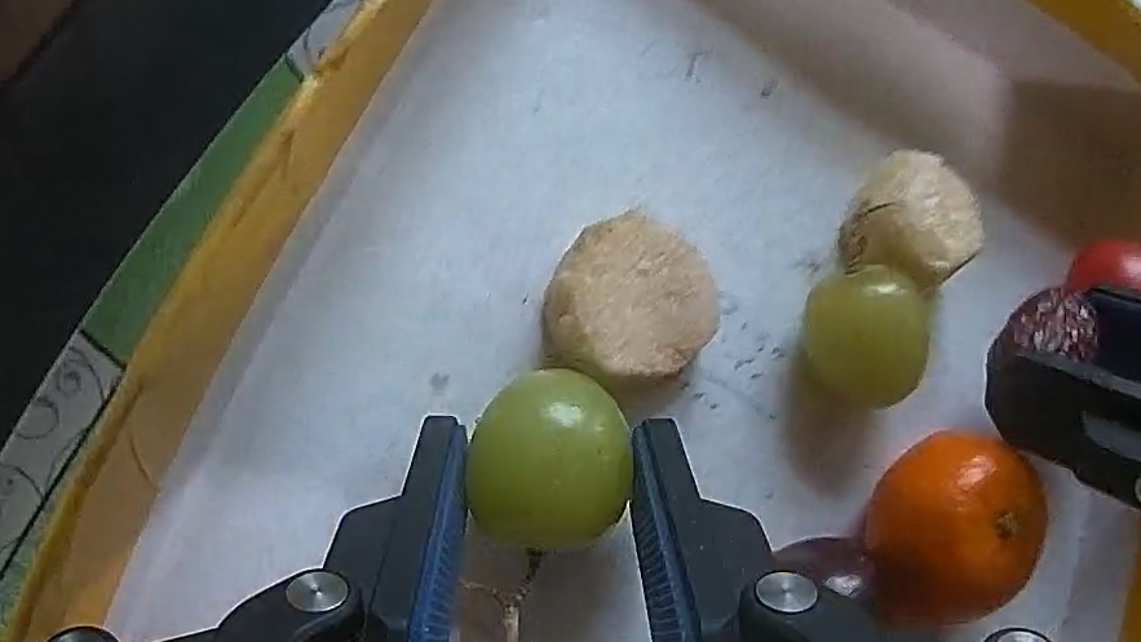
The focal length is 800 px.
how far away is the green grape at <551, 452> from the camera in this shot
(in cm)
From the look of it, the green grape at <551, 452> is 11 centimetres from the camera.
Would the green grape at <551, 452> go between two walls 5 centimetres apart? (Y/N)
Y
